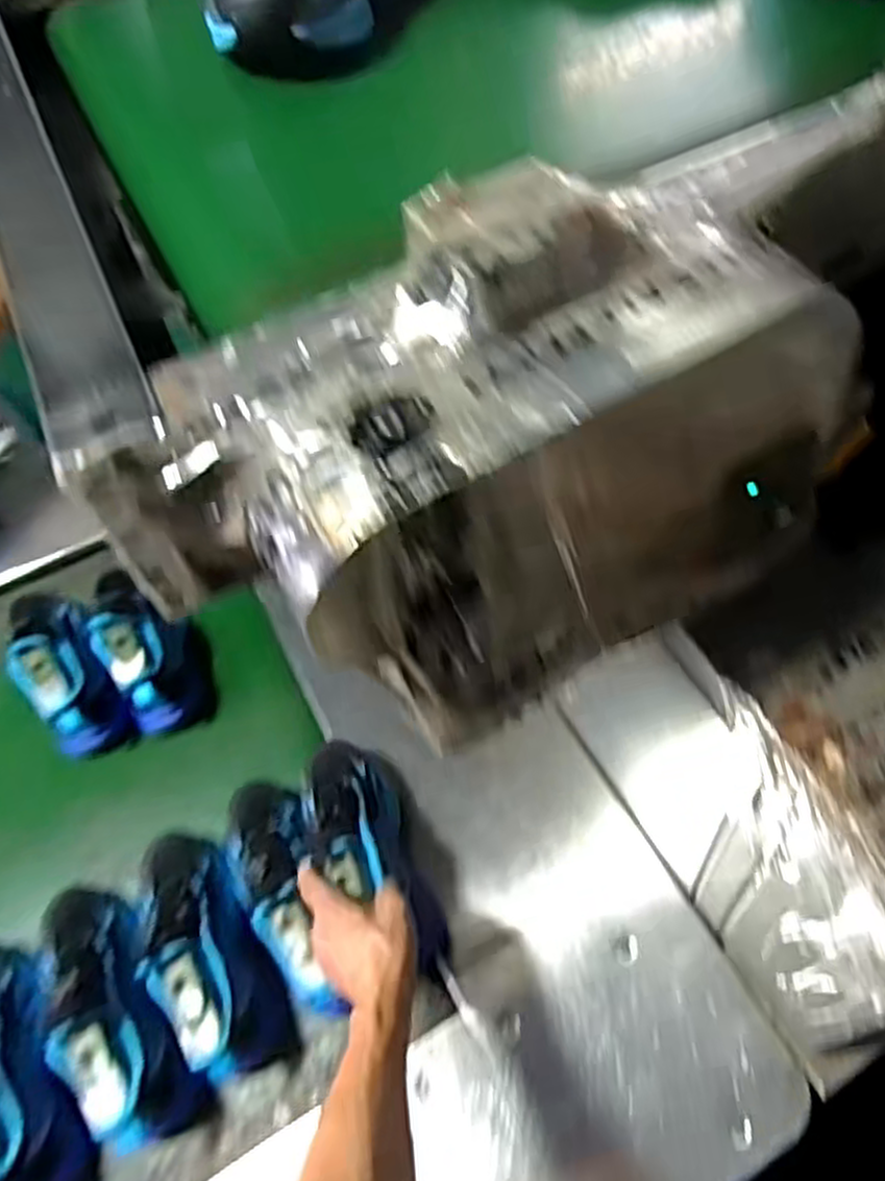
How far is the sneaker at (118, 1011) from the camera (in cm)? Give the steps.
Edges: (56, 896), (160, 1141)
Actual size parallel to the image plane ≈ 25.8 cm
Size in the image = √((160 - 56)² + (1141 - 896)²) = 266 px
Focal length ≈ 790 px
Distance from the camera = focal length × actual size / size in the image = 790 × 25.8 / 266 = 76.6 cm
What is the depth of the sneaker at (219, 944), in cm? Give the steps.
Edges: (154, 841), (260, 1071)
Actual size parallel to the image plane ≈ 25.2 cm
Size in the image = √((260 - 154)² + (1071 - 841)²) = 253 px
Distance from the camera = focal length × actual size / size in the image = 790 × 25.2 / 253 = 78.7 cm
